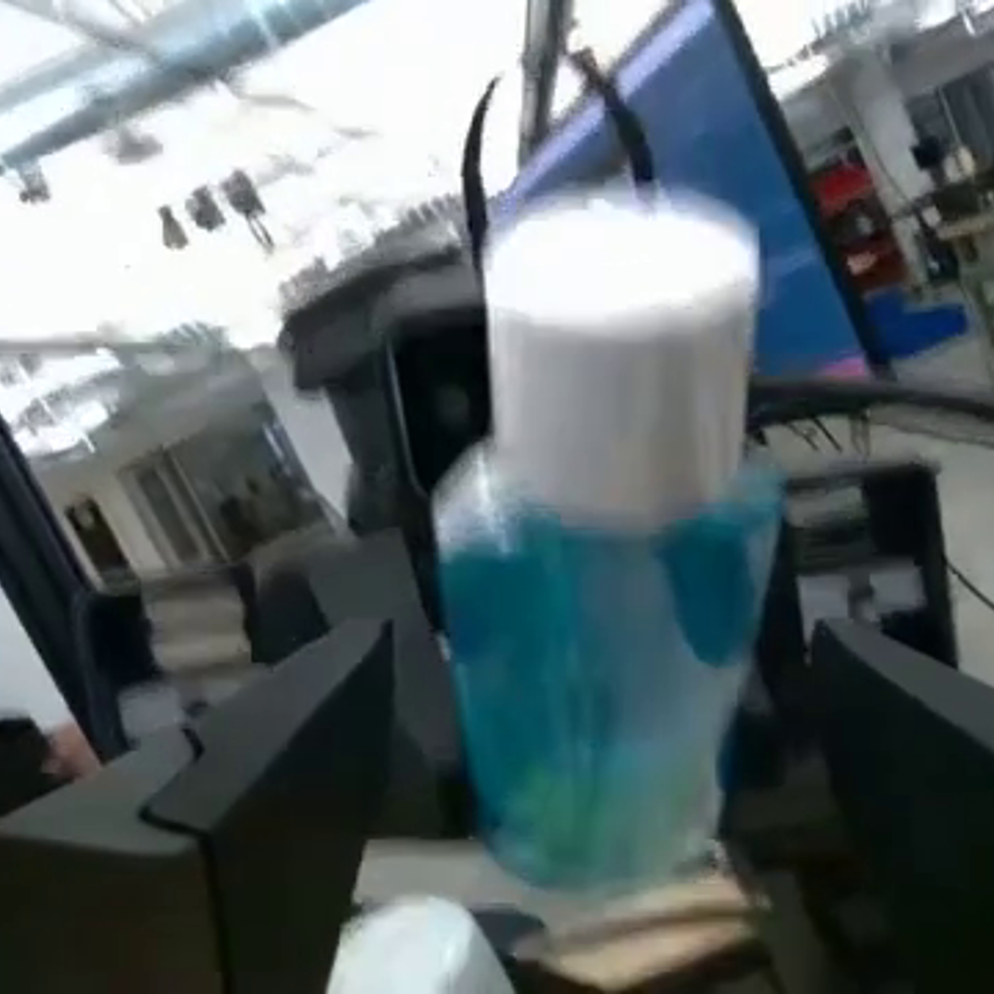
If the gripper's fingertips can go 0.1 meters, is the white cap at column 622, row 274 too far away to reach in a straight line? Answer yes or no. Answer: No.
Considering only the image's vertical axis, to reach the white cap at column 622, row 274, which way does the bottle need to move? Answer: up
